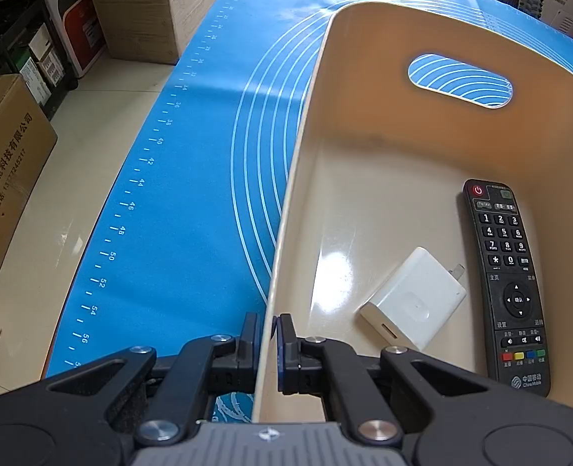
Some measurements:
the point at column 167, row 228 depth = 24.2 centimetres
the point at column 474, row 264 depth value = 24.1 centimetres
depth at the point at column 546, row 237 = 23.1 centimetres
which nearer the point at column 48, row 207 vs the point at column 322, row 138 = The point at column 322, row 138
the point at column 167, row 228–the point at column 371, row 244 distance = 13.7 centimetres
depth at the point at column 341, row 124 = 26.5 centimetres
